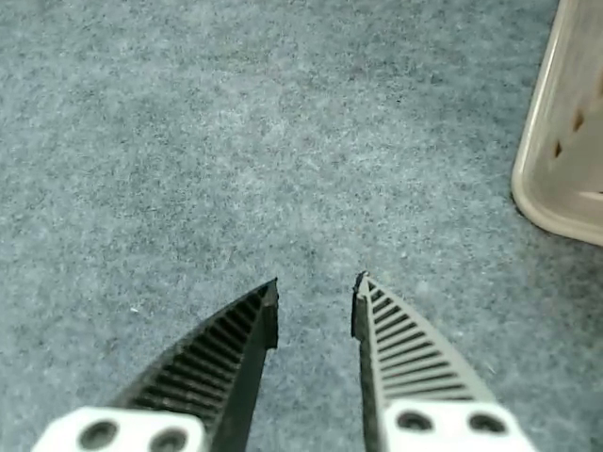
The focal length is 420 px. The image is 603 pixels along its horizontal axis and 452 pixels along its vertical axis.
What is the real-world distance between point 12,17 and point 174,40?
0.105 metres

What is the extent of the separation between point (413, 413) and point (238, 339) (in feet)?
0.151

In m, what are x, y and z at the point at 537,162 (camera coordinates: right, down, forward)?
(0.081, -0.022, 0.146)

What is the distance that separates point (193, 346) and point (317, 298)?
62 millimetres

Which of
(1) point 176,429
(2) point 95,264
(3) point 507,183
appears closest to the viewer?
(1) point 176,429

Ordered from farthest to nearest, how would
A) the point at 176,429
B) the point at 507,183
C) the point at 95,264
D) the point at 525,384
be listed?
the point at 95,264, the point at 507,183, the point at 525,384, the point at 176,429

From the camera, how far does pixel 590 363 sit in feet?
0.423

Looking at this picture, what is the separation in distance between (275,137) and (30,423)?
0.467 ft

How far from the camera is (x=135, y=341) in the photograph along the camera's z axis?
6.23 inches

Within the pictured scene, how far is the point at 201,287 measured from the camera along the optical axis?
160 mm

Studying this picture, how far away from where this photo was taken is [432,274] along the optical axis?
0.146 meters

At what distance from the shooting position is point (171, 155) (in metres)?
0.182

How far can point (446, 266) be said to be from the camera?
146 mm

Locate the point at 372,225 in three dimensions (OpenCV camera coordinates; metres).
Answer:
(0.026, 0.000, 0.156)

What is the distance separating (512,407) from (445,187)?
7.4 centimetres

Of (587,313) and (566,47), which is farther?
(566,47)

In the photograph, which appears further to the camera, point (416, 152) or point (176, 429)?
point (416, 152)

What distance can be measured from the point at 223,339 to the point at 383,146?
99 millimetres

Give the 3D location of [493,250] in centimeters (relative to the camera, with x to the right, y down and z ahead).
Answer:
(6.5, 0.8, 14.5)

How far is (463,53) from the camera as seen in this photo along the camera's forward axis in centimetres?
17.1

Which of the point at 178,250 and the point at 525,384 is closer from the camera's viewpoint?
the point at 525,384

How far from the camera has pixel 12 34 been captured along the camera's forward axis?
22.6cm

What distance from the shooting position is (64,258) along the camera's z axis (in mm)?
176
